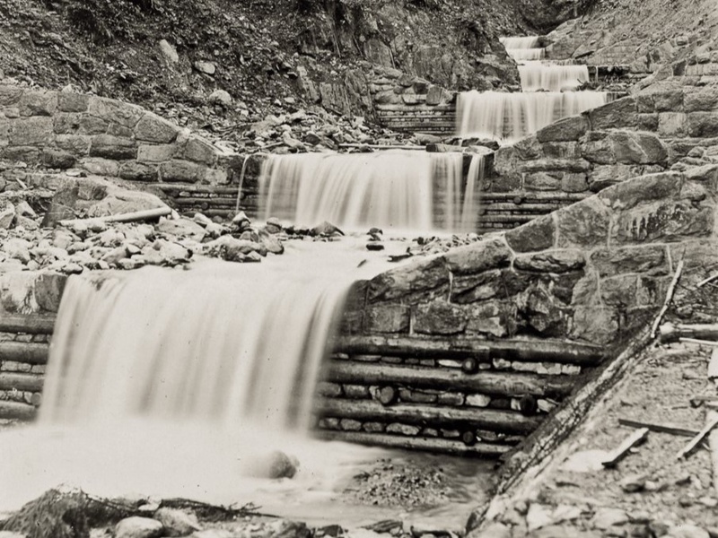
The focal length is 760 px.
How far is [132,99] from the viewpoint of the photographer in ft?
51.8

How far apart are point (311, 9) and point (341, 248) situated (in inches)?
515

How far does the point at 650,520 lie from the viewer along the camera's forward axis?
3.08 meters

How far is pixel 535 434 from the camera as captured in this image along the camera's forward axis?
5.24 metres

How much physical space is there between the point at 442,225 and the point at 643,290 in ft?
17.5

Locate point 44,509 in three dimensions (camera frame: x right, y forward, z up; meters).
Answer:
(-1.71, 4.14, -1.31)

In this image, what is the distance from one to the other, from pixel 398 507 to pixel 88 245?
207 inches

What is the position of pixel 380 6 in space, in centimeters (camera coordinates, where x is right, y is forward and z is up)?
(62, 2227, 766)

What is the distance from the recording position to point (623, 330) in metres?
5.67

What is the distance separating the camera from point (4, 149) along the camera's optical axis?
1230cm

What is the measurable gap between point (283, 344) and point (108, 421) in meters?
1.63

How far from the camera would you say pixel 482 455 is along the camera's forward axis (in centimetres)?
572

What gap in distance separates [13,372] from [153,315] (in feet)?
4.66

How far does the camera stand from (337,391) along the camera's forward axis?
6164 mm

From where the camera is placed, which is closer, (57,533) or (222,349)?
(57,533)

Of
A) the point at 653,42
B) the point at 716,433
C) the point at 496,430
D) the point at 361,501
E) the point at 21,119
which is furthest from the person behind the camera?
the point at 653,42

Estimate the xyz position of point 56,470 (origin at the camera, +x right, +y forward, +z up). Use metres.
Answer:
(-2.17, 5.47, -1.44)

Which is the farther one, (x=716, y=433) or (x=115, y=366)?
(x=115, y=366)

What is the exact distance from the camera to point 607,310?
574 centimetres

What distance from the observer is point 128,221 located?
993 cm

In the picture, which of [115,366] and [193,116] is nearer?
[115,366]

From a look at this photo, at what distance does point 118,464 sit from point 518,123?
1229 centimetres

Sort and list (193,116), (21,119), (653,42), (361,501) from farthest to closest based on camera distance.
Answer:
(653,42), (193,116), (21,119), (361,501)
